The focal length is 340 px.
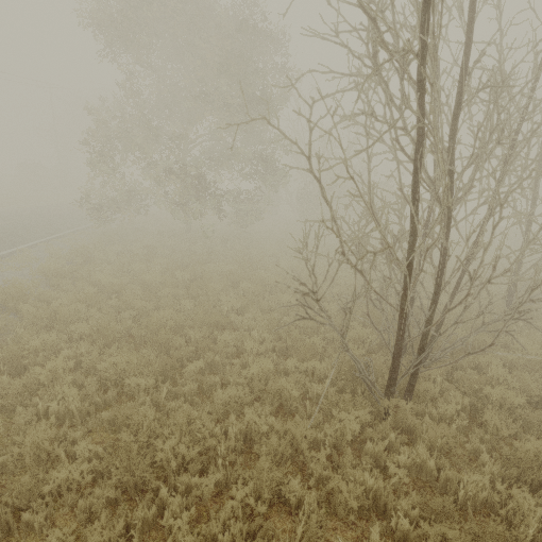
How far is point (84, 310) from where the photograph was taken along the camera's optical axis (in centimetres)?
853

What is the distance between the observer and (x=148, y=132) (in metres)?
16.4

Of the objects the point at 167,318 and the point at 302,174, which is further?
the point at 302,174

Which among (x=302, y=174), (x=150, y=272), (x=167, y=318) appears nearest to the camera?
(x=167, y=318)

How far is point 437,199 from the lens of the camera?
17.2 feet

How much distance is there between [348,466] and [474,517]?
170cm

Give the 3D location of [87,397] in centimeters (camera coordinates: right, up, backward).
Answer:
(-311, -215, -575)

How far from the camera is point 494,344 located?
5.57 metres

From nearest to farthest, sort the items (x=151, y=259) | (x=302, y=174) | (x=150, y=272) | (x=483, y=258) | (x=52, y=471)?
(x=52, y=471) < (x=483, y=258) < (x=150, y=272) < (x=151, y=259) < (x=302, y=174)

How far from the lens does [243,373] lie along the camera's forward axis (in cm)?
628

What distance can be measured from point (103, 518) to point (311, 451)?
2634mm

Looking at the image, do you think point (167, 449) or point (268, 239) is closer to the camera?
point (167, 449)

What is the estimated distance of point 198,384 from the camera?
667 cm

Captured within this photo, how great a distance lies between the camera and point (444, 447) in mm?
5177

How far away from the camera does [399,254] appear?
60.7 ft

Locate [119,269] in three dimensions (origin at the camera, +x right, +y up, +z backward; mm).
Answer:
(-5787, 62, -12911)

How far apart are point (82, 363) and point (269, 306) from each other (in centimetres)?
520

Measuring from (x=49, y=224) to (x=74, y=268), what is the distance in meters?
9.63

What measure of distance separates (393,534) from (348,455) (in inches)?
38.3

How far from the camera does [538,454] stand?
193 inches

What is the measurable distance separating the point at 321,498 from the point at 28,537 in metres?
3.33

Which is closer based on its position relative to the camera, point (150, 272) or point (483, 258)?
point (483, 258)
